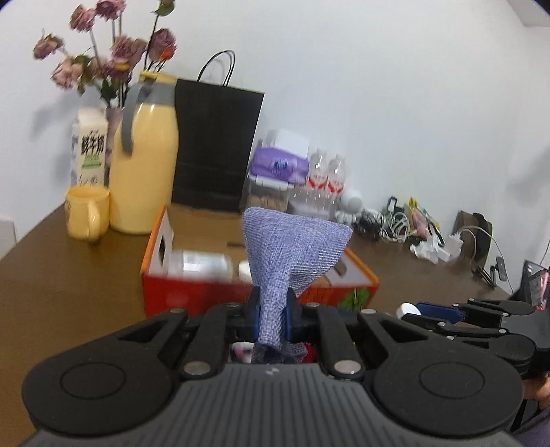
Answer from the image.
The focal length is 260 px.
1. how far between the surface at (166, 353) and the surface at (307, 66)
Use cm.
77.6 cm
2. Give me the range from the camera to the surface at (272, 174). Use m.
0.606 m
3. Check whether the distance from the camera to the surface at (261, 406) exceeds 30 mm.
Yes
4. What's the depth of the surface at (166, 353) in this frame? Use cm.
6.7 cm
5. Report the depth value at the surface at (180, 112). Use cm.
52.8 cm
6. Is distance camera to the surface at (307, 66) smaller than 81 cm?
Yes
